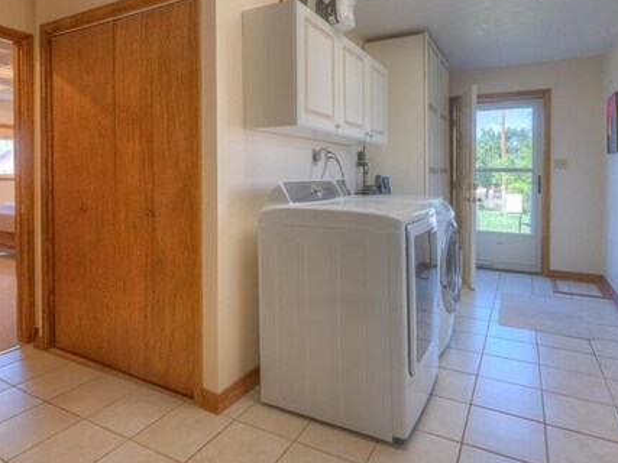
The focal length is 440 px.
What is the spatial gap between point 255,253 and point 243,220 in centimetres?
22

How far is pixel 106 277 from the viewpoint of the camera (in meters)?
2.48

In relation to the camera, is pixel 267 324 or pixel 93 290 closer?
pixel 267 324

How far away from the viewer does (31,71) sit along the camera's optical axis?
2655 mm

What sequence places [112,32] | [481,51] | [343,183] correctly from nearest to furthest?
[112,32] < [343,183] < [481,51]

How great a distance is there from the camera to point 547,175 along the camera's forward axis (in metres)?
4.81

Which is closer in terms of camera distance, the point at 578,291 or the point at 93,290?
the point at 93,290

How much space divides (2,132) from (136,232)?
672cm

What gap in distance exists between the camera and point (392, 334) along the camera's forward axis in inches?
71.4

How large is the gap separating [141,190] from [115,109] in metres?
0.49

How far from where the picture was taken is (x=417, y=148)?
3.64 meters

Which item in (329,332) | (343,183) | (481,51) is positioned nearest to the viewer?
(329,332)

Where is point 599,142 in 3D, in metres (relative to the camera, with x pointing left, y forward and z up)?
(-2.92, 4.59, 0.90)

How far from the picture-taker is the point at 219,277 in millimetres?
2064

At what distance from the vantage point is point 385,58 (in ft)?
12.1

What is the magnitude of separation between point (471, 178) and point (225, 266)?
9.27 ft

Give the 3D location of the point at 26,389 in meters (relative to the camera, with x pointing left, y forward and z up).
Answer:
(1.49, 2.26, -0.83)

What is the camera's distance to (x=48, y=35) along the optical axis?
8.48 feet

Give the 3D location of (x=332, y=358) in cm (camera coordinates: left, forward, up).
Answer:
(-10, 196, -56)

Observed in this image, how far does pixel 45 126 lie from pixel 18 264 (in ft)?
3.01

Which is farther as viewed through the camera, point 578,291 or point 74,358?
point 578,291

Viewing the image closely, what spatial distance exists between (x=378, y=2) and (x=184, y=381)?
267 centimetres

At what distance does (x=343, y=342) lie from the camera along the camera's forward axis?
1924mm
